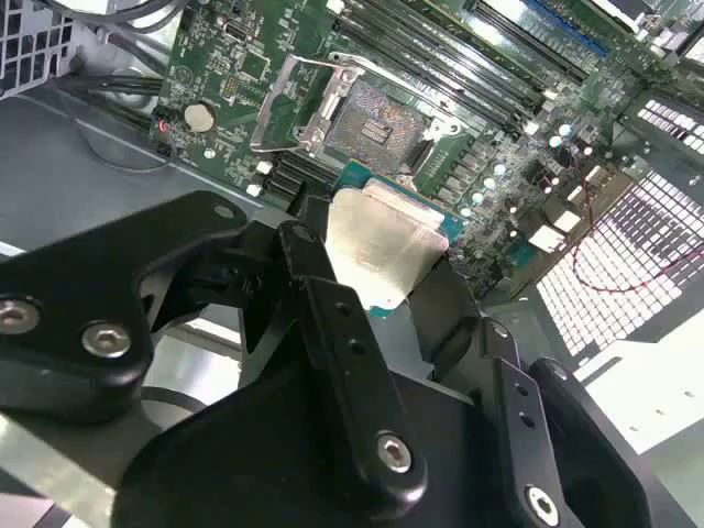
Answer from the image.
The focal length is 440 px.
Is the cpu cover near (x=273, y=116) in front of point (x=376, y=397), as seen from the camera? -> No.
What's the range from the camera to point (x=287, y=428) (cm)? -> 6.6 cm from the camera.
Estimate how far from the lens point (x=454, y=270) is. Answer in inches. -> It's roughly 5.5 in from the lens.
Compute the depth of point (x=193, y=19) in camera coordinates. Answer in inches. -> I'd say 10.6 in.
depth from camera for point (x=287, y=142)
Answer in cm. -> That's 31.7 cm.
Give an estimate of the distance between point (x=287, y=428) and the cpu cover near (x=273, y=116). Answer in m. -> approx 0.275 m
